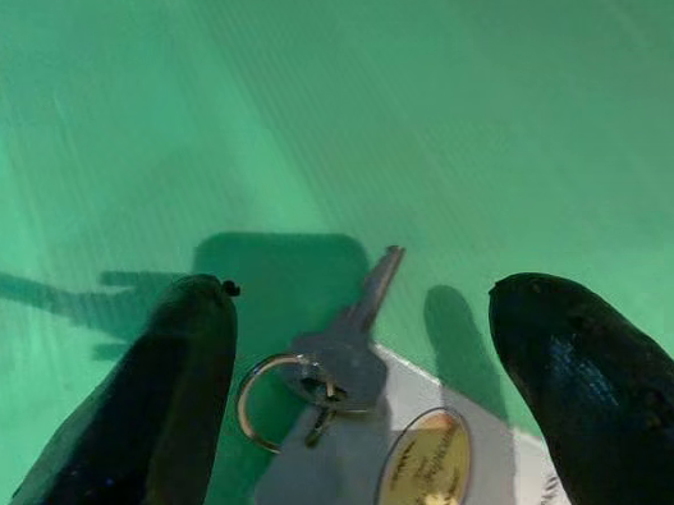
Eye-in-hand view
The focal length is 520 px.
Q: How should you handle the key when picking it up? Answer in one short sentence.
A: Close your fingers gently around the wide head of the key and lift slowly so it doesn't slip.
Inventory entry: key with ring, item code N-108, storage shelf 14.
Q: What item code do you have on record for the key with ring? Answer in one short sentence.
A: The item code is N-108.
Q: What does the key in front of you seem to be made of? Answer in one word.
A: Metal
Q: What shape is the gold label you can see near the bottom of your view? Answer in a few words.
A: An upright oval.
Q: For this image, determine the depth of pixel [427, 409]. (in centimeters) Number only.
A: 12.0
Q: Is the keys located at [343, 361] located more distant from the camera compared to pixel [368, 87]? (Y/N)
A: N
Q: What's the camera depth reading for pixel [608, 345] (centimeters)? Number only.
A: 7.2
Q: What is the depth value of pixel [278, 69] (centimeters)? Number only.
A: 16.7
